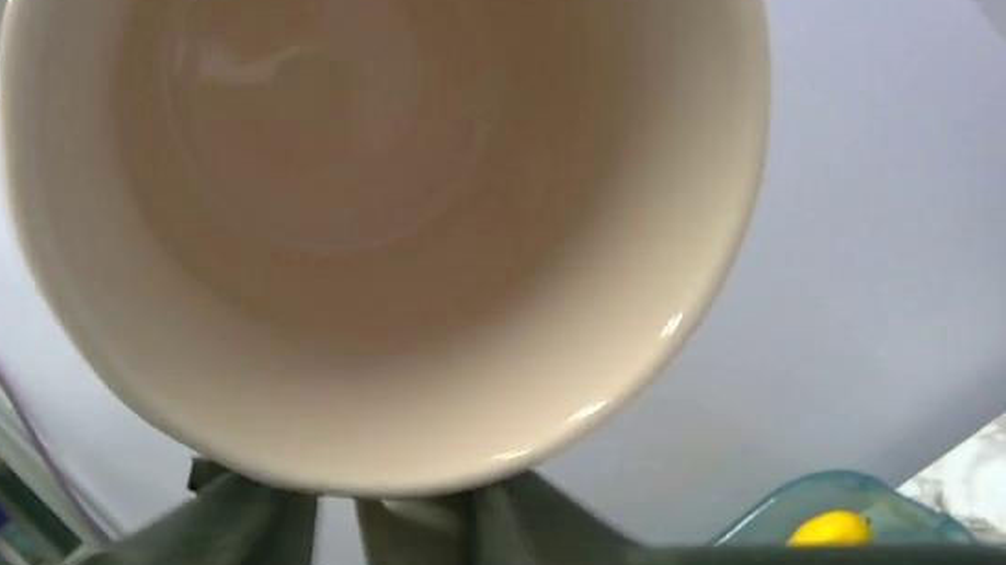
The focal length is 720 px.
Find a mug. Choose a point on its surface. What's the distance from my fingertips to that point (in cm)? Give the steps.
Where the fingertips would meet: at (392, 425), depth ≈ 14.9 cm
Mug: at (383, 168), depth ≈ 14.8 cm
Ahead = object depth - fingertip depth = 14.8 - 14.9 = -0.1 cm
Right of the fingertips ≈ -0.2 cm
Down from the fingertips ≈ -5.3 cm
Total distance = √(ahead² + right² + down²) = √((-0.1)² + (-0.2)² + (-5.3)²) = 5.3 cm
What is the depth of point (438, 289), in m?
0.133
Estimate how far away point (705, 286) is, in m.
0.098
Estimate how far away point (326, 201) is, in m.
0.148
